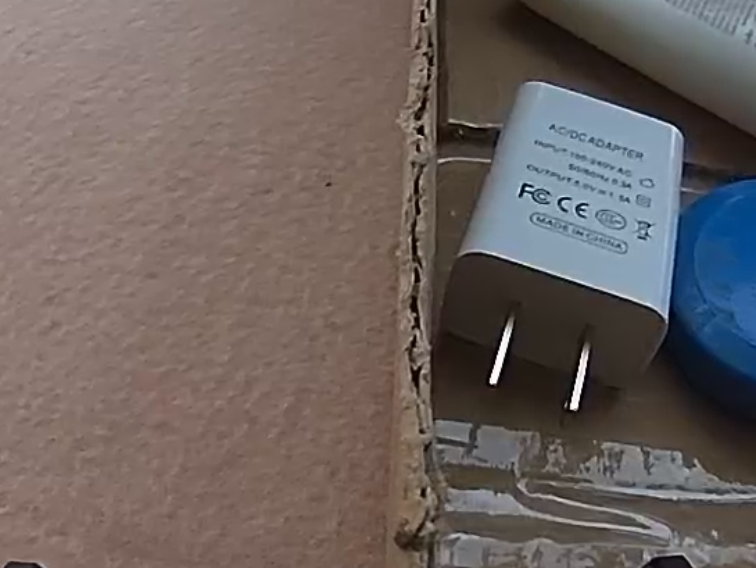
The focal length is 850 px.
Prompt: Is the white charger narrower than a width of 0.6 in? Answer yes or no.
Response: no

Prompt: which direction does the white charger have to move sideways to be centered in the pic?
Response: left

